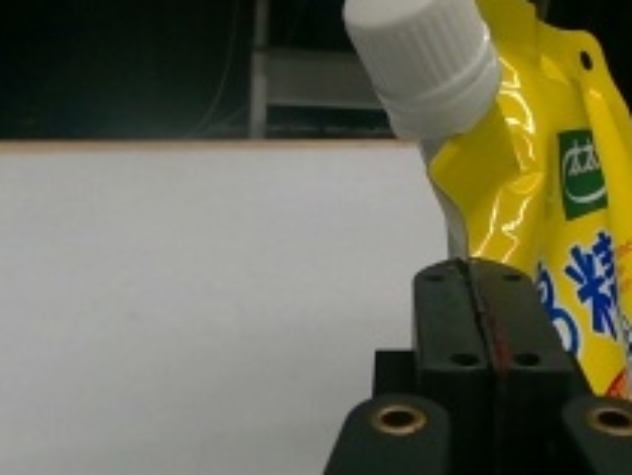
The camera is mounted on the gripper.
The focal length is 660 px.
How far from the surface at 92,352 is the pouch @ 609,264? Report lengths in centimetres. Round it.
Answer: 21
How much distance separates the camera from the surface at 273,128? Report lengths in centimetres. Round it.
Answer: 175
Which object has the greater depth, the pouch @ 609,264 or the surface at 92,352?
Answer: surface at 92,352
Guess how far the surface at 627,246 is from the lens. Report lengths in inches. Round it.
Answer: 6
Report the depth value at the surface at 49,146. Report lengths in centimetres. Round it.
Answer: 45
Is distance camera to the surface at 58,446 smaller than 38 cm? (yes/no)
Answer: yes
